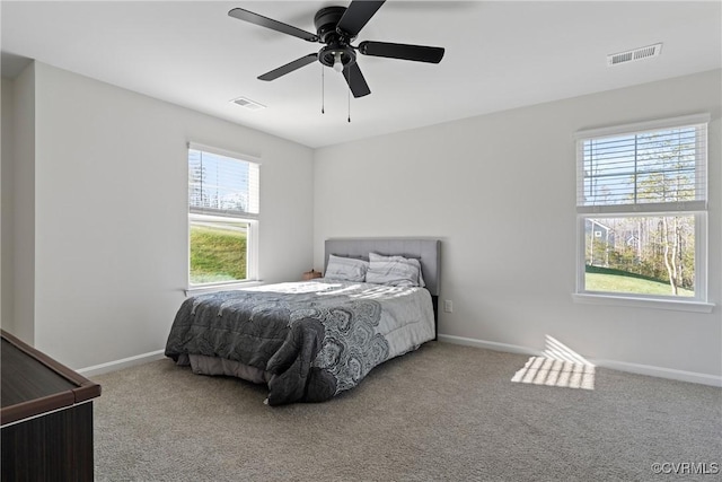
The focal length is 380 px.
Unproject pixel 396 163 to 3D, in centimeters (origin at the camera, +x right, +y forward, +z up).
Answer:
(45, 476, 98)

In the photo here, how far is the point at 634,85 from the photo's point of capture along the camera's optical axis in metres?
3.34

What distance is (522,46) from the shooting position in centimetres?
269

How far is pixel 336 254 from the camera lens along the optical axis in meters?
5.18

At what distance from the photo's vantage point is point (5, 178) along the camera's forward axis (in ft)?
10.4

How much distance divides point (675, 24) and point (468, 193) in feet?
7.09

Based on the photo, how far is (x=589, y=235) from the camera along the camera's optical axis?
360 cm

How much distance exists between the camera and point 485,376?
3.21 m

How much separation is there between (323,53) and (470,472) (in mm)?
2474

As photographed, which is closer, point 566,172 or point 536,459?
point 536,459

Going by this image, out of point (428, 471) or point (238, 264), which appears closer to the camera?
point (428, 471)

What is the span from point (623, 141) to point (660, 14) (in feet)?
4.38

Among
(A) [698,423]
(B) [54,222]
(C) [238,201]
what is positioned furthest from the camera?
(C) [238,201]

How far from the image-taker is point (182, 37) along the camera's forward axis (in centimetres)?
258

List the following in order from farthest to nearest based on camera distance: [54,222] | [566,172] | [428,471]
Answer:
[566,172], [54,222], [428,471]

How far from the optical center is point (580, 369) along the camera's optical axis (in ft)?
11.2

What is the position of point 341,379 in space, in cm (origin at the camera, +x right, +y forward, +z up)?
(-14, 271, -99)

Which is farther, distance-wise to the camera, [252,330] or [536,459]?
[252,330]

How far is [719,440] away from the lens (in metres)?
2.15

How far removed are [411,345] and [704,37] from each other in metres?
3.21

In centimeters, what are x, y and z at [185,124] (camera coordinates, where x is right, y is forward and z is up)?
(-181, 390, 120)

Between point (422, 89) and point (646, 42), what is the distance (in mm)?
1649

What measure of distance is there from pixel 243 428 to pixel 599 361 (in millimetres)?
3126
